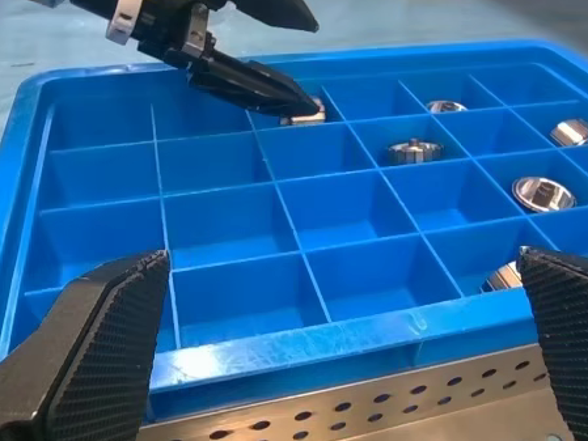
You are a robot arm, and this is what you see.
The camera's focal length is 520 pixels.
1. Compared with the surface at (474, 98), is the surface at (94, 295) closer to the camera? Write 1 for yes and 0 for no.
1
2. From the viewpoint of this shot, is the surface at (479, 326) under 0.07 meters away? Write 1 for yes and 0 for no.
0
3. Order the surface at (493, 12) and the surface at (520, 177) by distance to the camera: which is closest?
the surface at (520, 177)
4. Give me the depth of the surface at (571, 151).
about 0.288 meters
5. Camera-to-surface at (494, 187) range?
about 0.262 meters
